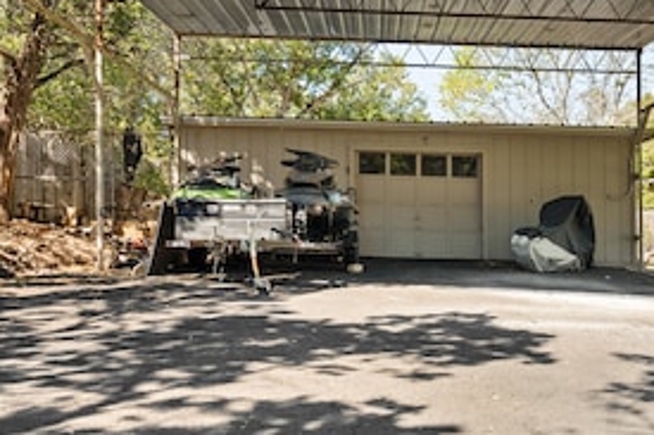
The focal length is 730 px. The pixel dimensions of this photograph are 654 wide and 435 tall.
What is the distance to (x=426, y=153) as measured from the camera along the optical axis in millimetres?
15206

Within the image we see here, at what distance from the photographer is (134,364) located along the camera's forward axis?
18.2ft

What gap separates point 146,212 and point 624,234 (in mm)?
10792

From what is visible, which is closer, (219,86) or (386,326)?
(386,326)

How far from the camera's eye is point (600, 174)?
14.8m

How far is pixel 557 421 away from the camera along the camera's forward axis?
163 inches

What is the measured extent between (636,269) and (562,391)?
1087 cm

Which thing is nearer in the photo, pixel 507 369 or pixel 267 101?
pixel 507 369

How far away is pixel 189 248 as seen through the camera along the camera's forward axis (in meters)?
11.2

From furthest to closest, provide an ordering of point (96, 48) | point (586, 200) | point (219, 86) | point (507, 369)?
point (219, 86) → point (586, 200) → point (96, 48) → point (507, 369)

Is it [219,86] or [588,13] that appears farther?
[219,86]

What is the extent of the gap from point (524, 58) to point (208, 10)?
1647 cm

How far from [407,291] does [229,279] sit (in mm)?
2509

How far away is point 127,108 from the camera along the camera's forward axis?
21631mm

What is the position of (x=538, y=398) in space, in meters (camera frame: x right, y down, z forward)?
(1.37, 1.16, 4.62)

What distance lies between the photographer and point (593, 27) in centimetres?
1358

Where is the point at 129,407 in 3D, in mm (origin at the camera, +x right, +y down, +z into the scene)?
(-1069, 1055, 4477)

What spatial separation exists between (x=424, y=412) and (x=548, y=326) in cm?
324

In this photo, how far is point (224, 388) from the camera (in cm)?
490

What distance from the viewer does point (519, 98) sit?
30.1 meters

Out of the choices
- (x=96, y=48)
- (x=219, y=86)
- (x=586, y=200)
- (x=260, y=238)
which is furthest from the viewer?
(x=219, y=86)

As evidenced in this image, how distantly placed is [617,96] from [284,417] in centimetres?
2643

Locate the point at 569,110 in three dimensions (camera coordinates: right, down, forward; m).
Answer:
(10.13, -4.46, 28.98)
